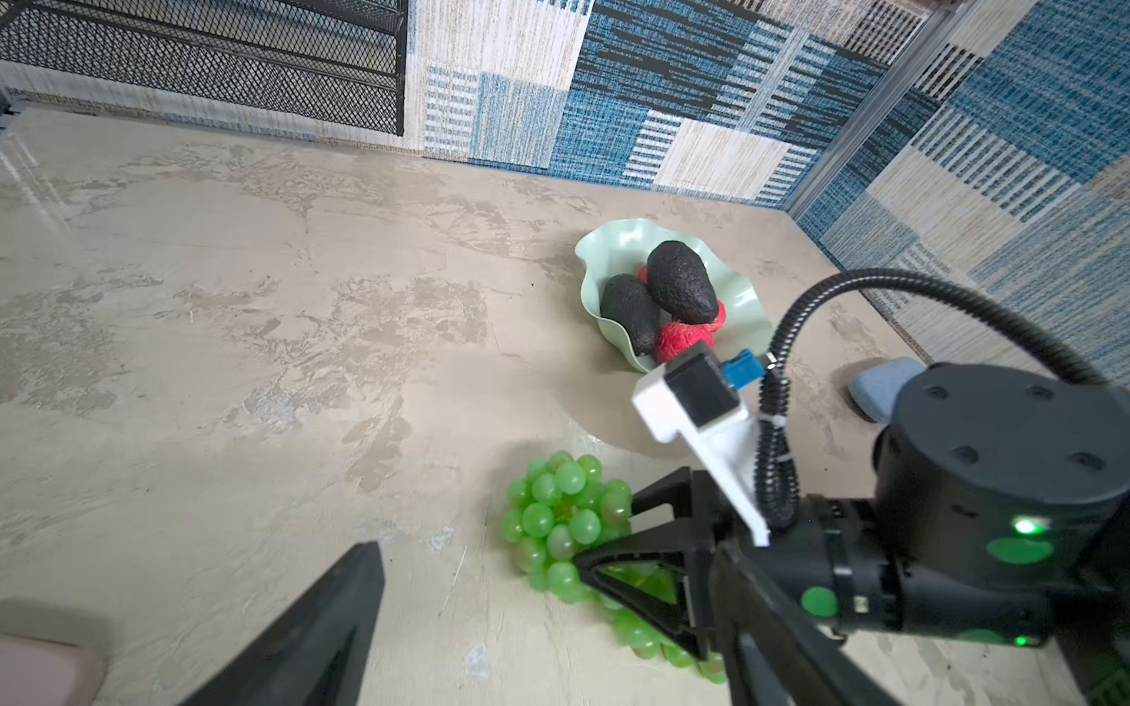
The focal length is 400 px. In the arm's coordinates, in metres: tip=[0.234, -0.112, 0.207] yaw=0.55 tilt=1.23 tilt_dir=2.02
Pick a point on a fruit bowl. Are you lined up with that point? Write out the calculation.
Fruit bowl: at (614, 251)
Spot straight below the gripper: (448, 668)
Gap right in the image ~ 0.128 m
Gap up in the image ~ 0.357 m
Image right, in the arm's axes = (cos(yaw), sin(yaw)) = (cos(0.55), sin(0.55)) = (0.853, 0.523)
Image up, in the arm's axes = (-sin(yaw), cos(yaw)) = (-0.523, 0.853)
Move = gap right * image right + gap up * image up = 0.128 * (0.853, 0.523) + 0.357 * (-0.523, 0.853) = (-0.078, 0.371) m
New position = tip + move = (0.234, -0.112) + (-0.078, 0.371) = (0.156, 0.259) m
Length of the move = sqrt((-0.078)**2 + 0.371**2) = 0.379 m
Lined up (within 0.02 m)? 0.379 >= 0.02, so no
